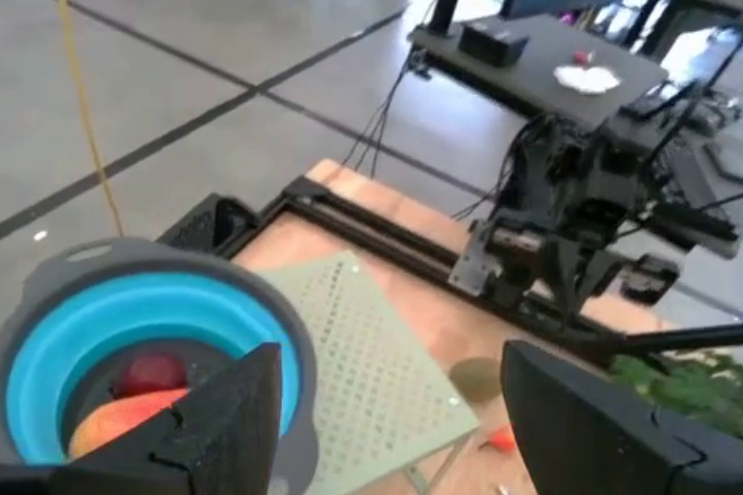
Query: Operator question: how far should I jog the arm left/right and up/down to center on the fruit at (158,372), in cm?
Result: 14.0 to the left, 13.3 down
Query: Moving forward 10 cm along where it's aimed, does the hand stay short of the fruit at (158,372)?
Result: Yes.
